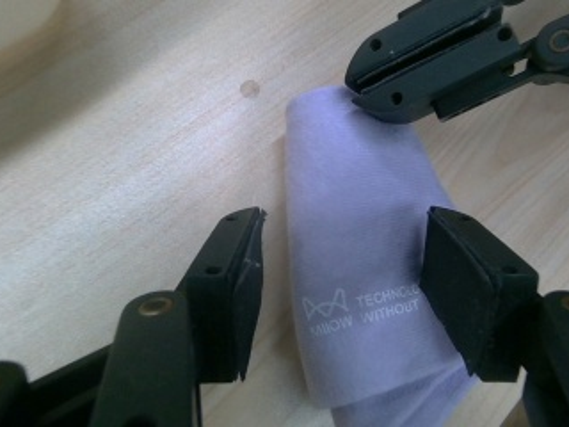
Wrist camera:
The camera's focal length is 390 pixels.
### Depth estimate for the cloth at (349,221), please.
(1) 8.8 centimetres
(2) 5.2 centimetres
1

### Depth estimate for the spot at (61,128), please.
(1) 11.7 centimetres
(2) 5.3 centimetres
1

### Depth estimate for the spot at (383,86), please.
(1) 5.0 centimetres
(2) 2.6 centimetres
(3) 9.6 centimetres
3

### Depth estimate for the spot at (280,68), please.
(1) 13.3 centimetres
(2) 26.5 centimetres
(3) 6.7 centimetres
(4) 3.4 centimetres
1

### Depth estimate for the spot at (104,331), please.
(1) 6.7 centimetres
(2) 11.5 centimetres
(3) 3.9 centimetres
2

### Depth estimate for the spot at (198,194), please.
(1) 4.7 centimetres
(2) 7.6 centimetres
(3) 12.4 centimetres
3

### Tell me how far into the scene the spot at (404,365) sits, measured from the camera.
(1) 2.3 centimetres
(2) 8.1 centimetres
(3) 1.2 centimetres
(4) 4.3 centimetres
2

